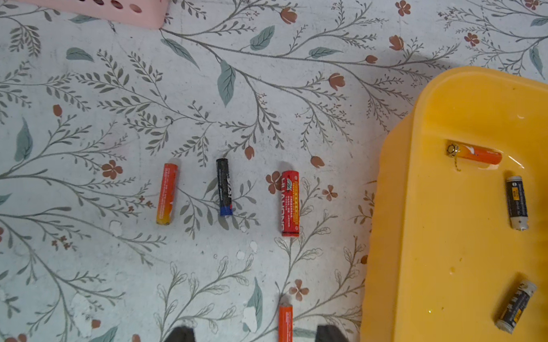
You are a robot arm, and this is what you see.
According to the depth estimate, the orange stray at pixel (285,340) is 7 in from the camera.
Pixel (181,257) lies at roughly 8 in from the camera.
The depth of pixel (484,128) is 9 in.
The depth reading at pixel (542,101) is 8 in.
